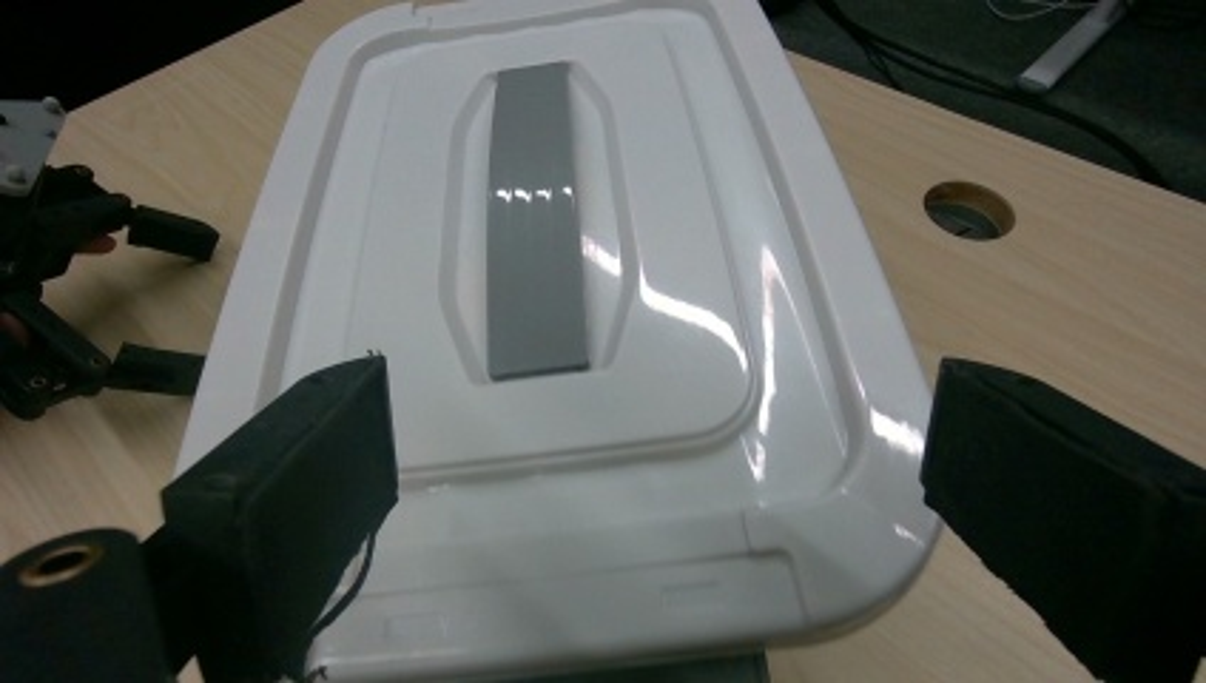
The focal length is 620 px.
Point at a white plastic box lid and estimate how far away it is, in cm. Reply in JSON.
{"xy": [658, 507], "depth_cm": 14.1}
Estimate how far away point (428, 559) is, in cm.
13.8
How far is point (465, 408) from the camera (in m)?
0.16
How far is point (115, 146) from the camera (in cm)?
43.3
